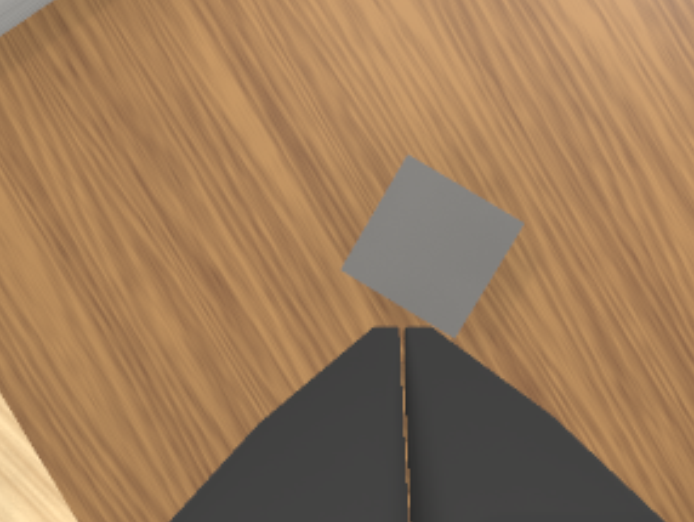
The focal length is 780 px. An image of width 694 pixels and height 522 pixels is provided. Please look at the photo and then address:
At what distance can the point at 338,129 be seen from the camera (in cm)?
27.1

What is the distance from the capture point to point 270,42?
0.893 ft

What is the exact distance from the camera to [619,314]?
10.23 inches

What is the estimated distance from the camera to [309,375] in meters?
0.279

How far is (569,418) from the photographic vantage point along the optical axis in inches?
10.44

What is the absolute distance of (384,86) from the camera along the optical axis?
0.876ft

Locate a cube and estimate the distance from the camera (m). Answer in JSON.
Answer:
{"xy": [433, 246], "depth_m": 0.229}
